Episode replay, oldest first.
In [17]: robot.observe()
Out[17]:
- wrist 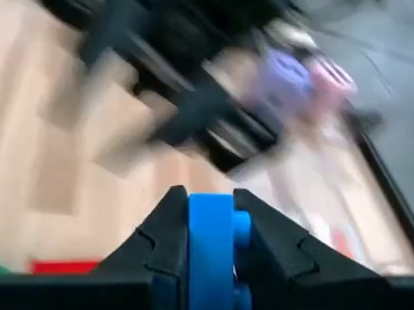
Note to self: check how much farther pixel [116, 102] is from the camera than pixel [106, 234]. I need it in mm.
About 124 millimeters.

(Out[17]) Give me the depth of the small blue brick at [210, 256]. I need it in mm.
About 78 millimeters.

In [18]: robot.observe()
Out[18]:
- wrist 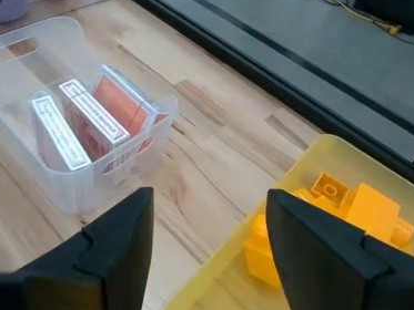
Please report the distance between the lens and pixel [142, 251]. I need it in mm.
About 86 millimeters.

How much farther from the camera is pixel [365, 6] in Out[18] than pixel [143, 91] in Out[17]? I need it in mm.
2377 millimeters.

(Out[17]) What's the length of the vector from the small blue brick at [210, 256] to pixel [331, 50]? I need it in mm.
About 3618 millimeters.

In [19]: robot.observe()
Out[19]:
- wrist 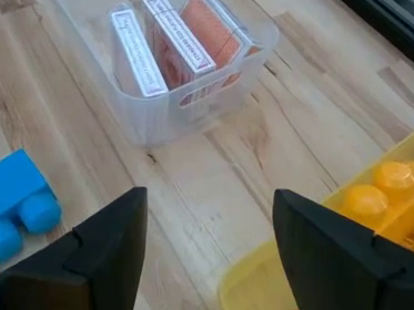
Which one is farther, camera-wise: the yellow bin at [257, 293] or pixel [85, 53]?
Pixel [85, 53].

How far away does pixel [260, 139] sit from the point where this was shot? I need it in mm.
About 334 millimeters.

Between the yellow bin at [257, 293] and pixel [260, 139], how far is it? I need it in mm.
About 133 millimeters.

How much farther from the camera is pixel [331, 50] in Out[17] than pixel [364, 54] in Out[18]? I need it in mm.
1061 millimeters.

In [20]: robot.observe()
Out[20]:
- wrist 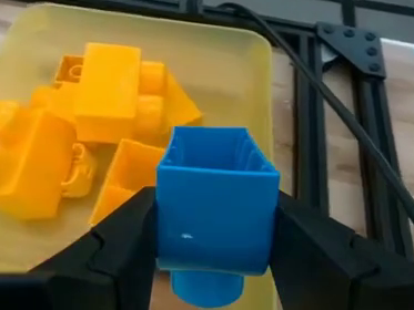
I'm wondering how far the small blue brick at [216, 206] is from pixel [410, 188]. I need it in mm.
About 262 millimeters.

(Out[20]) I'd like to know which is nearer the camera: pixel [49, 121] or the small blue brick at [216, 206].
The small blue brick at [216, 206].

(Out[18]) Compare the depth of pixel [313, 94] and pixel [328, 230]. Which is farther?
Pixel [313, 94].

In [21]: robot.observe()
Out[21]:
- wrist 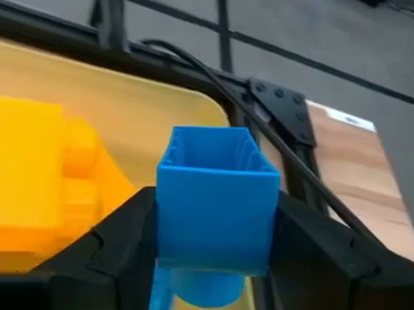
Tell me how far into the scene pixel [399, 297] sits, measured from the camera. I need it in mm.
About 52 millimeters.

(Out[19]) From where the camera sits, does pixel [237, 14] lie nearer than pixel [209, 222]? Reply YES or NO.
NO.

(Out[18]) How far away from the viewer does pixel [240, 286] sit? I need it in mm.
About 325 millimeters.

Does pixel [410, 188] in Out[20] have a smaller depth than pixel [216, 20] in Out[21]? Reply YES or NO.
YES.

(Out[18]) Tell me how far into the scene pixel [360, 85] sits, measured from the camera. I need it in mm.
About 2088 millimeters.

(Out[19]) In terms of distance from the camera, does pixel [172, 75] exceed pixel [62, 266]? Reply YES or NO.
YES.

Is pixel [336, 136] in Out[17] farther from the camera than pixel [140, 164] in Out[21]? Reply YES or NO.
YES.

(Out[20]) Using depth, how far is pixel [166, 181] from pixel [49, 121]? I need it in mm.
About 173 millimeters.

